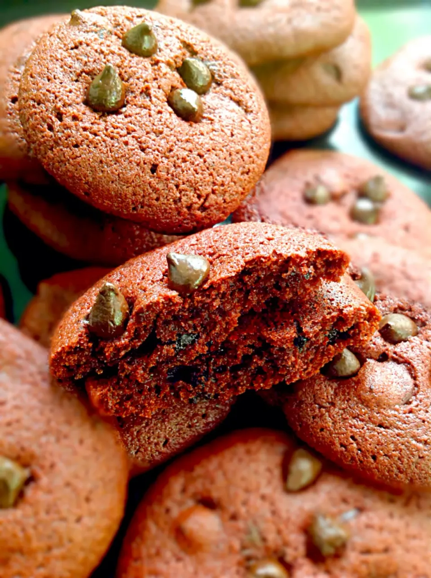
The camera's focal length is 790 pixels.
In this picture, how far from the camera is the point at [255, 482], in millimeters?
164 millimeters or so.
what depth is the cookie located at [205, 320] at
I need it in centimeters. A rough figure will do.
I'd say 15 centimeters.
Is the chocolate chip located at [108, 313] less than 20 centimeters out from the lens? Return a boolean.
True
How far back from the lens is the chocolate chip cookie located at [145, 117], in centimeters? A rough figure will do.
The depth is 16 centimeters.
